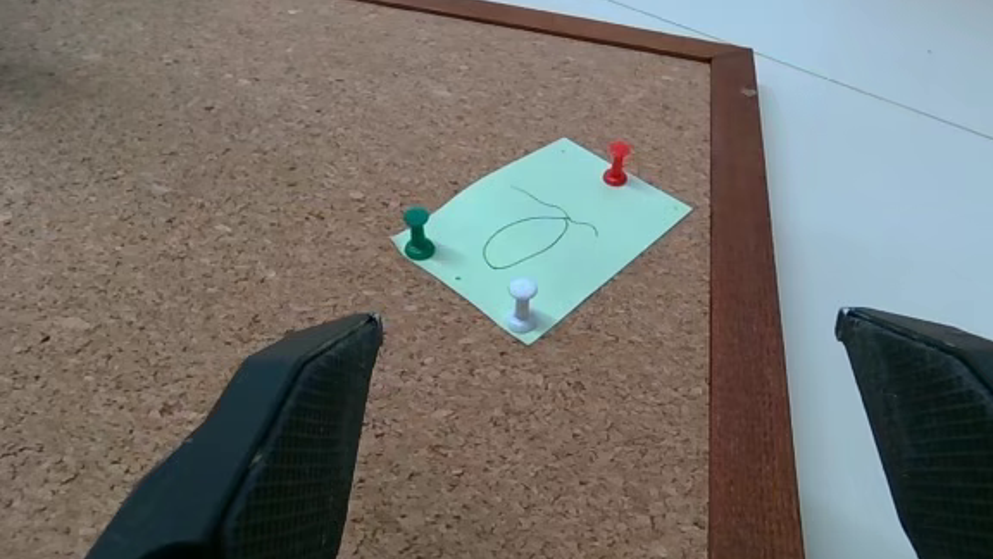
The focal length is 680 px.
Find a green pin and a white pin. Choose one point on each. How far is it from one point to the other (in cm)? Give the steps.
Green pin: at (418, 232), depth ≈ 17.5 cm
White pin: at (521, 304), depth ≈ 16.0 cm
Difference across the image ≈ 3.3 cm
Depth difference = 17.5 - 16.0 = 1.5 cm
Distance = √(difference across the image² + depth difference²) = √(3.3² + 1.5²) = 3.6 cm
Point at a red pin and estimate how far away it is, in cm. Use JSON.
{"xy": [619, 164], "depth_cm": 20.9}
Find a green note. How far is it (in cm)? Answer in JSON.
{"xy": [549, 237], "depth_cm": 18.9}
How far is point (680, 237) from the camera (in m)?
0.196
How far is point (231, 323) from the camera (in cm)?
15.5
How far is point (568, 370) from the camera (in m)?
0.157
